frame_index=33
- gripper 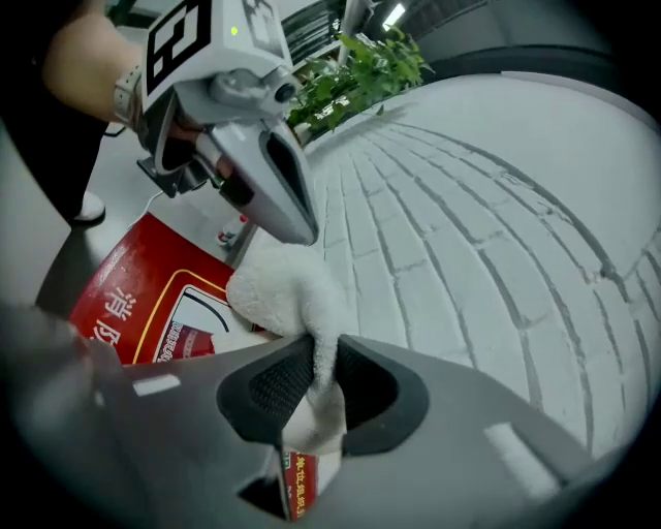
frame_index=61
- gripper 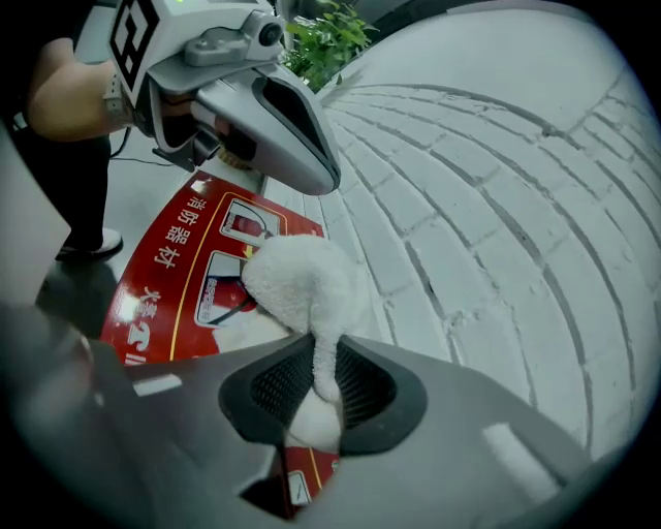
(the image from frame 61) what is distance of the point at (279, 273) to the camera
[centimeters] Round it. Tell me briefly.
11 cm or so.
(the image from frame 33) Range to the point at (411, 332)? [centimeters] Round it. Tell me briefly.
Close to 16 cm.
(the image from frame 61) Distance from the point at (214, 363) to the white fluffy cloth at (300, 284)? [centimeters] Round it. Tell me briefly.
Just about 7 cm.
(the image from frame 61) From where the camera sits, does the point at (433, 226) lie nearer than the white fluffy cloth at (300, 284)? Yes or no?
No.
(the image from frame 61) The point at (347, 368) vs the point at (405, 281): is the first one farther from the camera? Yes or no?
No.
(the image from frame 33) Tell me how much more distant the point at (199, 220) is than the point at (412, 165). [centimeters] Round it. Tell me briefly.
The gap is 26 cm.
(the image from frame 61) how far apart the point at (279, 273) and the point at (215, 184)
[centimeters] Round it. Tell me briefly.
roughly 14 cm
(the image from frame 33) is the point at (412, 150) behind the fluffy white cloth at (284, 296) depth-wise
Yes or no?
Yes.
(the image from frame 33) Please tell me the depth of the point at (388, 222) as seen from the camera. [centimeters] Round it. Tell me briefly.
Somewhere near 29 cm.
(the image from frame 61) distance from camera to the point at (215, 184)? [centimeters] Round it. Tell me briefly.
That's 15 cm.
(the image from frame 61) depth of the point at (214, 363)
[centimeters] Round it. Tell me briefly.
Maybe 5 cm.
